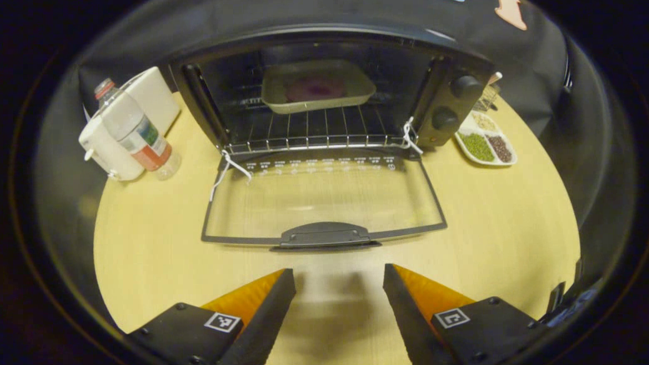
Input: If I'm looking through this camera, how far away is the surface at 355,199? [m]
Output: 0.259 meters.
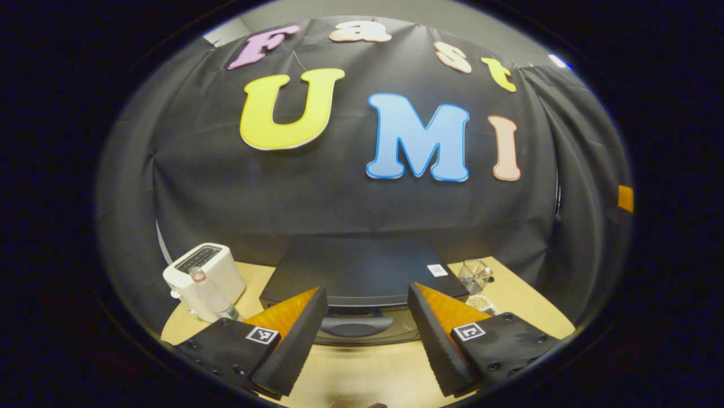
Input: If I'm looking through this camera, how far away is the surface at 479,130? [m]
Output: 0.514 meters.
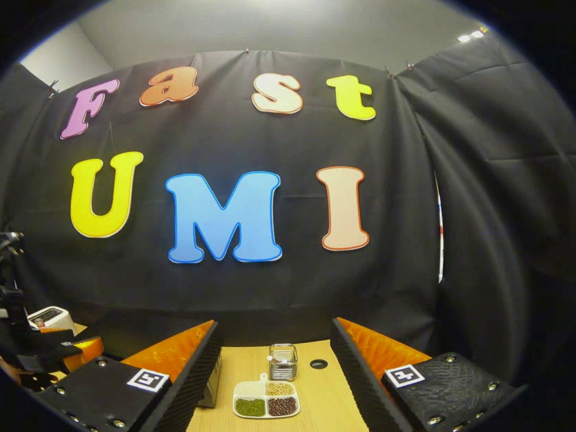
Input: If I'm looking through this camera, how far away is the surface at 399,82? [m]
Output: 0.743 meters.
